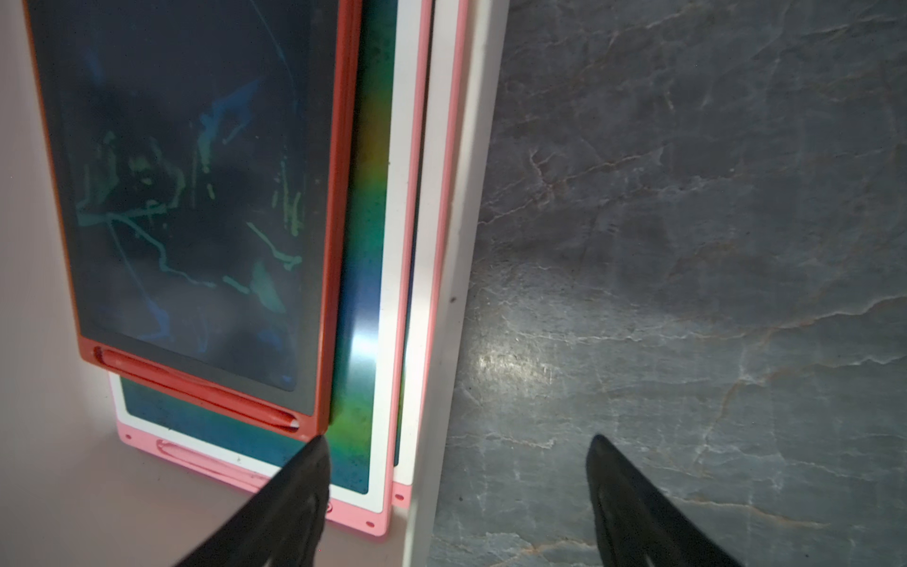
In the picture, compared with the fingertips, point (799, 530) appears lower.
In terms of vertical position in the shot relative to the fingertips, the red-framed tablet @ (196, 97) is further up.
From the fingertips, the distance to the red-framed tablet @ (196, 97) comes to 15.7 centimetres.
